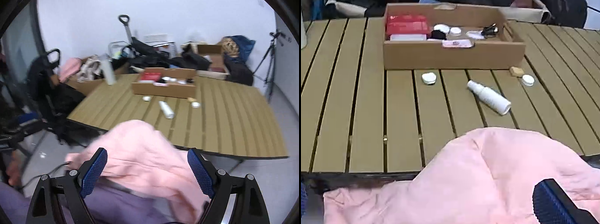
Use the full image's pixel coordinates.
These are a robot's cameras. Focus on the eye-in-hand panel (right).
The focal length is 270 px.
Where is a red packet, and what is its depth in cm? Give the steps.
Position in the image: (407, 25)
Edge pixels: (386, 27), (426, 23)
Apparent size = √((426 − 386)² + (27 − 23)²) = 40 px
Physical size ≈ 9.8 cm
Depth = focal length × physical size / apparent size = 270 × 9.8 / 40 = 66.2 cm
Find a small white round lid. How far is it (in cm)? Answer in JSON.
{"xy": [429, 78], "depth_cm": 52.6}
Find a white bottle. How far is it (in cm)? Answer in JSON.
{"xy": [488, 97], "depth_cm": 47.5}
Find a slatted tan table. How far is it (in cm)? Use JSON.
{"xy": [333, 108], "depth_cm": 47.2}
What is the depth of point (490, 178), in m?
0.279
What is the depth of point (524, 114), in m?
0.478
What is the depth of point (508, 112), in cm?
48.0
